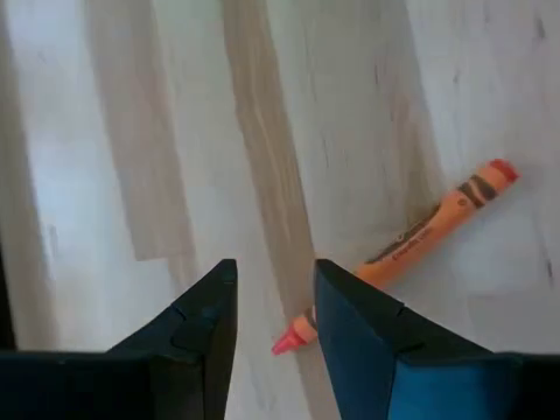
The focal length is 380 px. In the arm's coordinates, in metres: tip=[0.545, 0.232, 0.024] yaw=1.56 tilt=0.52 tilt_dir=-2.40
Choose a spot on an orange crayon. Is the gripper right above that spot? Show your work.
Orange crayon: pixel (495, 175)
Going straight down, the gripper lands at: (298, 269)
Offset right in the image ~ 0.059 m
Offset up in the image ~ 0.030 m
Image right, in the arm's axes = (cos(yaw), sin(yaw)) = (cos(1.56), sin(1.56)) = (0.011, 1.000)
Image up, in the arm's axes = (-sin(yaw), cos(yaw)) = (-1.000, 0.011)
Move = offset right * image right + offset up * image up = 0.059 * (0.011, 1.000) + 0.030 * (-1.000, 0.011) = (-0.029, 0.059) m
Goal = tip + move = (0.545, 0.232) + (-0.029, 0.059) = (0.516, 0.291) m
Distance to move = sqrt((-0.029)**2 + 0.059**2) = 0.066 m
Lined up (within 0.02 m)? 0.066 >= 0.02, so no
